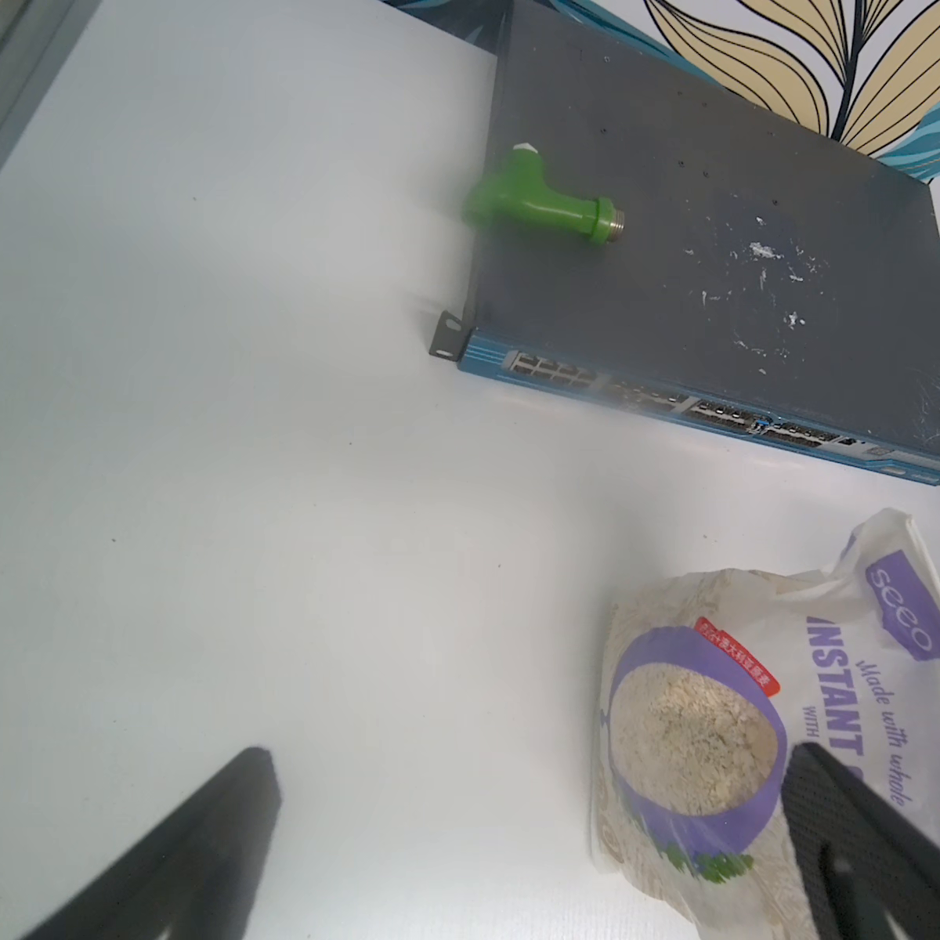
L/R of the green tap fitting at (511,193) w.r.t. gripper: Left
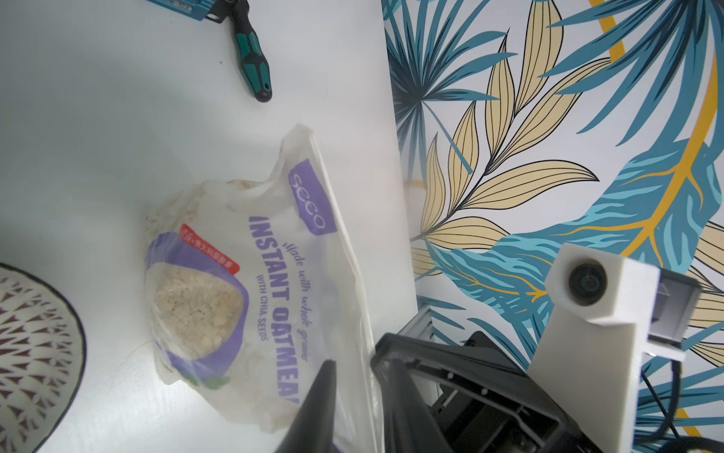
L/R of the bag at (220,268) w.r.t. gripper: Left
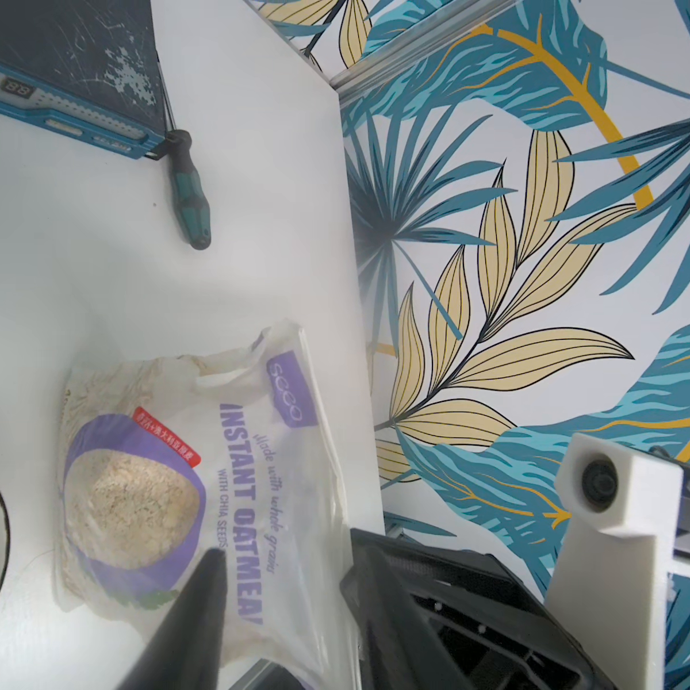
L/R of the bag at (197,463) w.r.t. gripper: Left
